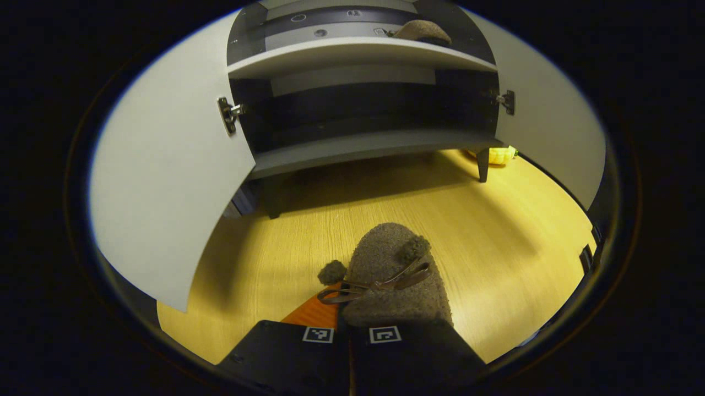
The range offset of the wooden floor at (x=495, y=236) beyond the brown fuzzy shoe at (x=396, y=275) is 4.2 inches.
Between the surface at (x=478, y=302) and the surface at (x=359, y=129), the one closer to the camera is the surface at (x=478, y=302).
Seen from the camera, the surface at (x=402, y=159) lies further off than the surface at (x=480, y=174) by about 5.0 inches.
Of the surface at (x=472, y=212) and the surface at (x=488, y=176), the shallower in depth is the surface at (x=472, y=212).
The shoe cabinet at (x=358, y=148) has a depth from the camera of 9.6 inches.
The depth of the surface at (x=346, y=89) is 15.4 inches.
